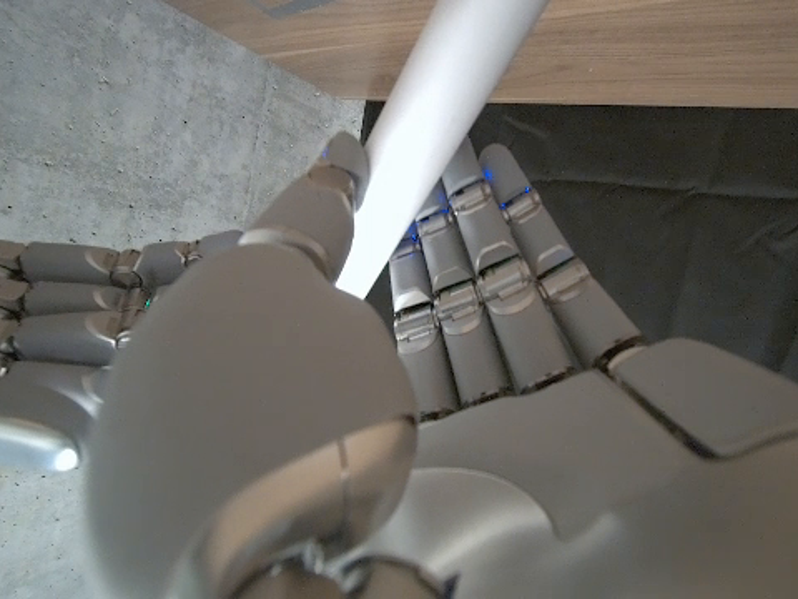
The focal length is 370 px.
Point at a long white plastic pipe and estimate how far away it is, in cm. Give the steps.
Position in the image: (419, 123)
Edge pixels: (384, 109), (454, 151)
Apparent span = sqrt((454 - 384)^2 + (151 - 109)^2) = 82 px
True span: about 2.3 cm
Distance = focal length * true span / apparent span = 370 * 2.3 / 82 = 10.4 cm
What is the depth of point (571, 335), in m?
0.10
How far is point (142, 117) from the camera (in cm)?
60.9
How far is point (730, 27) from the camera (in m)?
0.27
